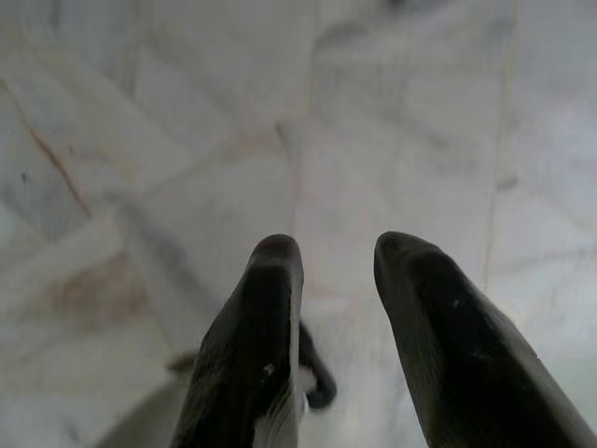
The z-distance from the camera to pixel (x=524, y=277) is 60.3 centimeters.
The estimated depth of pixel (x=534, y=324) from the camera is 59.7 centimeters.
The depth at pixel (x=117, y=308) is 73.5 centimeters.
The depth at pixel (x=516, y=263) is 60.6 centimeters.
Measured from the camera, pixel (x=486, y=106) is 62.6 centimeters away.
Pixel (x=570, y=170) has a depth from the camera of 60.2 centimeters.
The distance from the camera to pixel (x=325, y=31) comes out to 69.8 centimeters.
From pixel (x=524, y=277) to pixel (x=516, y=263) it is 2.5 centimeters.
